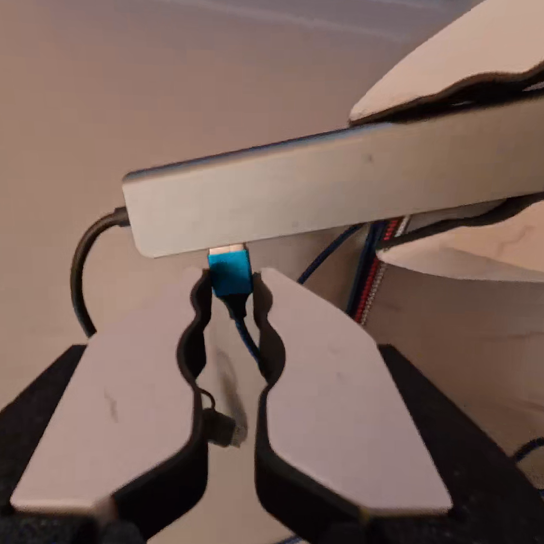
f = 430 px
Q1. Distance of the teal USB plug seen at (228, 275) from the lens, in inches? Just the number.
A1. 5.5

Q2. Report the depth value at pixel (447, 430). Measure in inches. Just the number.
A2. 3.0

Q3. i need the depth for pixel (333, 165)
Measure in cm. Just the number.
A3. 13.3

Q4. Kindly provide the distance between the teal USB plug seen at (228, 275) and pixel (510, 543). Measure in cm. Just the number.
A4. 10.1

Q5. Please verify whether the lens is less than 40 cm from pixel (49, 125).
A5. yes

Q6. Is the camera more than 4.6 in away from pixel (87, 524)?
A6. no

